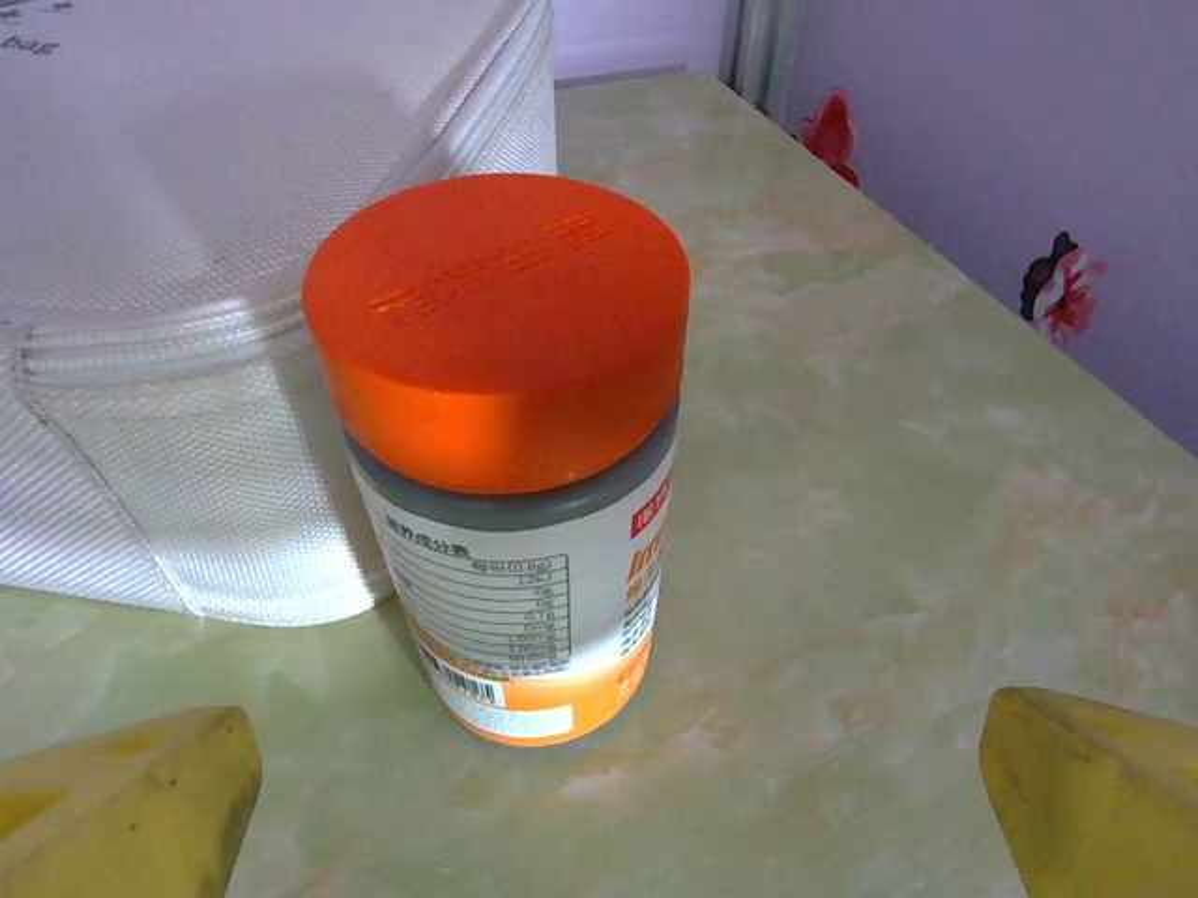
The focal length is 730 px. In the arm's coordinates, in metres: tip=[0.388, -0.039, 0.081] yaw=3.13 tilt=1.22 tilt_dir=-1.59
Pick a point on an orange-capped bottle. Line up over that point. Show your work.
Orange-capped bottle: pixel (502, 449)
Spot straight below the gripper: (614, 889)
Gap right in the image ≈ -0.013 m
Gap up in the image ≈ 0.023 m
Image right, in the arm's axes = (cos(yaw), sin(yaw)) = (cos(3.13), sin(3.13)) = (-1.000, 0.012)
Image up, in the arm's axes = (-sin(yaw), cos(yaw)) = (-0.012, -1.000)
Move = gap right × image right + gap up × image up = -0.013 × (-1.000, 0.012) + 0.023 × (-0.012, -1.000) = (0.013, -0.023) m
Goal = tip + move = (0.388, -0.039) + (0.013, -0.023) = (0.401, -0.062) m
Distance to move = √(0.013² + (-0.023)²) = 0.026 m
Lined up before the move (within 0.02 m)? 0.026 ≥ 0.02, so no
